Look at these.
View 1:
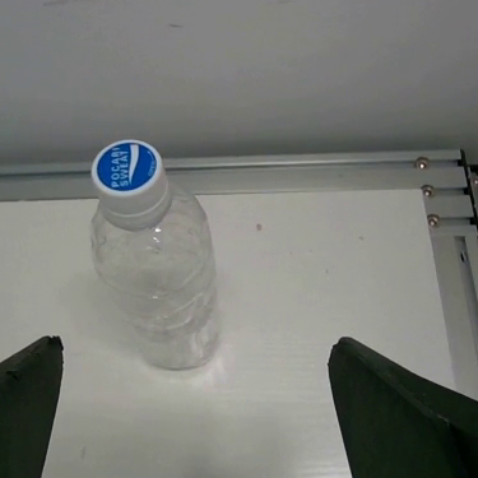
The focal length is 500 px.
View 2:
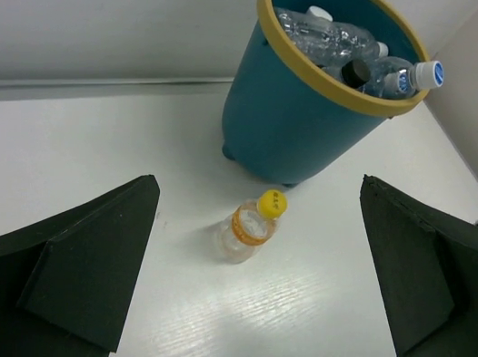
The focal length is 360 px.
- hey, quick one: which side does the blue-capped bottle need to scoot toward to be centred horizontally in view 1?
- right
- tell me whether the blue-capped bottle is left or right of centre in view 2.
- right
